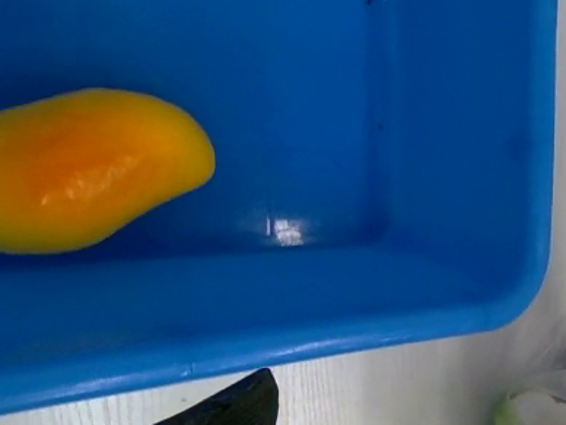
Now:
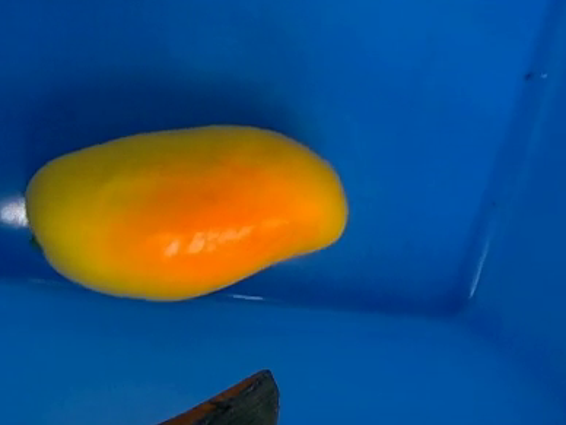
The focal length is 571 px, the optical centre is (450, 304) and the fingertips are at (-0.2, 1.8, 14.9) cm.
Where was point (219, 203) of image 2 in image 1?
[73, 154]
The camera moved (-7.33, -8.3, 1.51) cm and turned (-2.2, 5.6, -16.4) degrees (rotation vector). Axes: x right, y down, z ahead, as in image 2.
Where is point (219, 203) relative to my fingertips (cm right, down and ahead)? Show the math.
Same point in image 1: (73, 154)
Lens distortion: small
Corrected for the turn = (73, 154) rotated by (2.2, -5.6, 16.4) degrees = (49, 1)
Shift in y = 1 - 203 = -202 px
Pixels from centre = 1 - 304 = -303 px
Depth = (focal length * move down - pixels from centre * move ahead) / shift = (571 * (-8.3) - (-303) * 1.51) / (-202) = (-4739.3 - (-457.53)) / (-202) = -4281.77 / (-202) = 21.2 cm
Right of the camera = (x - centre x) * depth / focal length = (219 - 450) * 21.2 / 571 = -8.6 cm
Down from the camera = (y - centre y) * depth / focal length = (203 - 304) * 21.2 / 571 = -3.7 cm
From the fingertips = (right, down, depth) - fingertips = (-8.6, -3.7, 21.2) - (-0.2, 1.8, 14.9) = (-8.4, -5.5, 6.3) cm
Between the fingers? no
